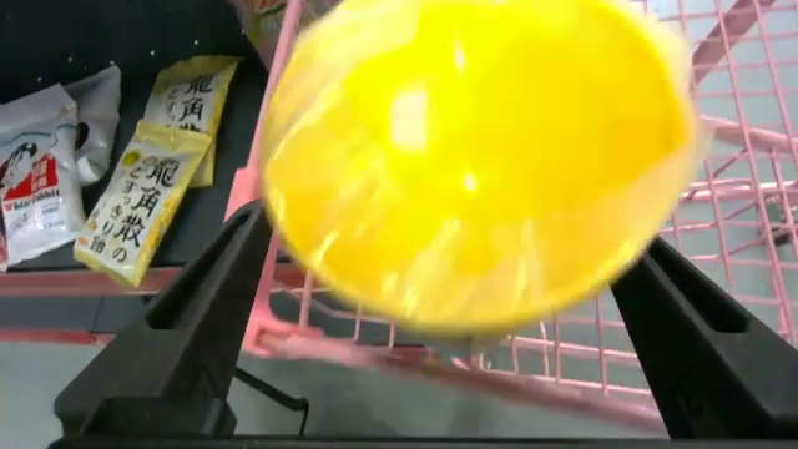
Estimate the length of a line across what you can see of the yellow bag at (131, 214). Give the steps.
Real size: about 19.1 cm
Edge pixels: (103, 271), (176, 128)
Apparent size = sqrt((176 - 103)^2 + (271 - 128)^2) = 161 px
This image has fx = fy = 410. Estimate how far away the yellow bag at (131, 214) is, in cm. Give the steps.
Distance from the camera = focal length * real size / apparent size = 410 * 19.1 / 161 = 48.6 cm
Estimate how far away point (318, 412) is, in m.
0.89
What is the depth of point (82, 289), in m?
0.55
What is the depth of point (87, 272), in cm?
50.8
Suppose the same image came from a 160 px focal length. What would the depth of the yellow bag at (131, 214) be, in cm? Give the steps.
Distance from the camera = focal length * real size / apparent size = 160 * 19.1 / 161 = 19.0 cm
